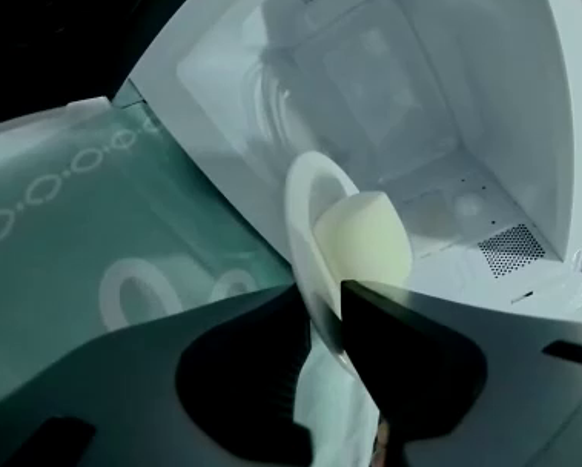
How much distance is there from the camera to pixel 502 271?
174mm

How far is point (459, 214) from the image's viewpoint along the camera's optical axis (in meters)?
0.241

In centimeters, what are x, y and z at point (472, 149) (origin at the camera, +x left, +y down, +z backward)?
(-26.6, -11.1, -26.5)

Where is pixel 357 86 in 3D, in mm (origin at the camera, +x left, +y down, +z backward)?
(-95, -212, -283)

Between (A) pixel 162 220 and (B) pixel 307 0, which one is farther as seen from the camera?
(B) pixel 307 0

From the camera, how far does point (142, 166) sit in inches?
4.73

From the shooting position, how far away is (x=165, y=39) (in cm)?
8.2

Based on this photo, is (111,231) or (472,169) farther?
(472,169)

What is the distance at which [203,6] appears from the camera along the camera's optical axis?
0.231ft

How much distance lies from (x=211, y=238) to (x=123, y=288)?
0.198ft

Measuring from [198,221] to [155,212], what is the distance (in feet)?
0.094

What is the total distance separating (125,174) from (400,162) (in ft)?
1.204

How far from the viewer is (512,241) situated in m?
0.179

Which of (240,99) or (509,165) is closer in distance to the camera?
(240,99)

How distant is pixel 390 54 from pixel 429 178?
196mm

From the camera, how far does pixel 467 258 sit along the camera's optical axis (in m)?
0.207

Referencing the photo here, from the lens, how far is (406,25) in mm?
205

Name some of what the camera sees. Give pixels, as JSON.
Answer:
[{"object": "plate", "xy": [304, 192]}, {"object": "pale food", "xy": [367, 238]}, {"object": "microwave", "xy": [439, 62]}]
